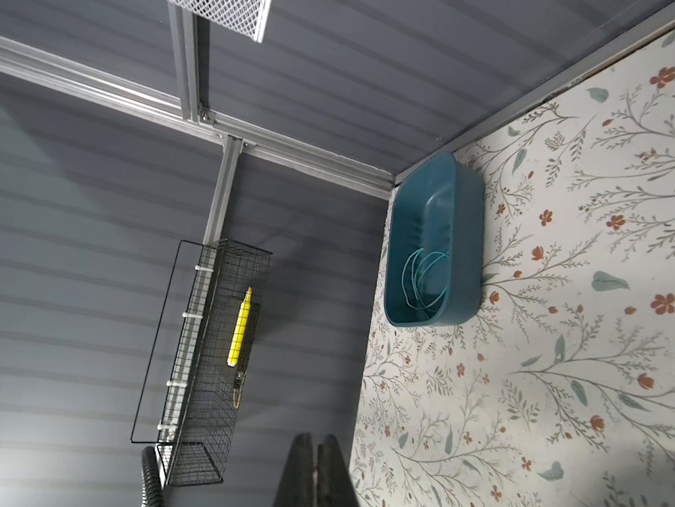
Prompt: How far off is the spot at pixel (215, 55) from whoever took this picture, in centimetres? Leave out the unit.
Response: 53.1

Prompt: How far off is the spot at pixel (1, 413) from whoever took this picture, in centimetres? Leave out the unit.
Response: 53.9

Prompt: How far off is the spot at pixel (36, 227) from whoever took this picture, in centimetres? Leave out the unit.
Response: 58.4

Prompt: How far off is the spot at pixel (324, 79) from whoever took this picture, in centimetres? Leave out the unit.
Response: 54.7

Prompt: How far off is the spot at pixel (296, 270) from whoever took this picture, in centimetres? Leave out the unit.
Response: 75.6

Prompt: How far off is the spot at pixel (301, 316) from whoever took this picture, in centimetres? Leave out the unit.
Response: 74.9

